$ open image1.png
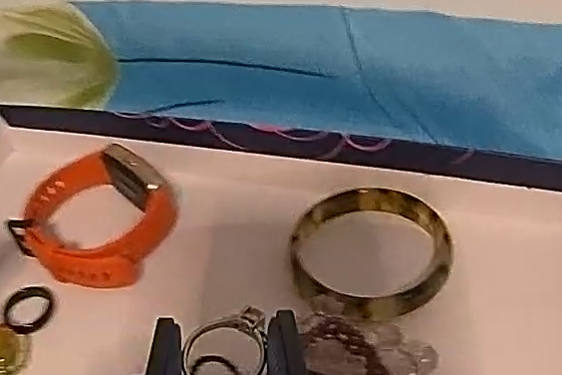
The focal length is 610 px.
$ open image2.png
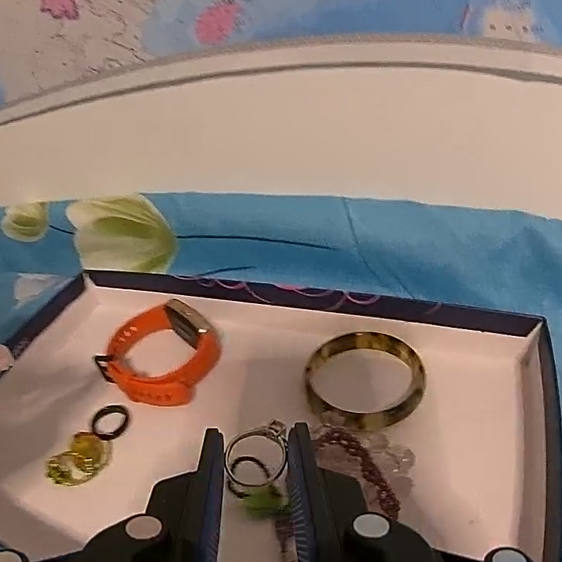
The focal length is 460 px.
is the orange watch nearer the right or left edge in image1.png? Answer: left
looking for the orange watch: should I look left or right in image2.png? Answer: left
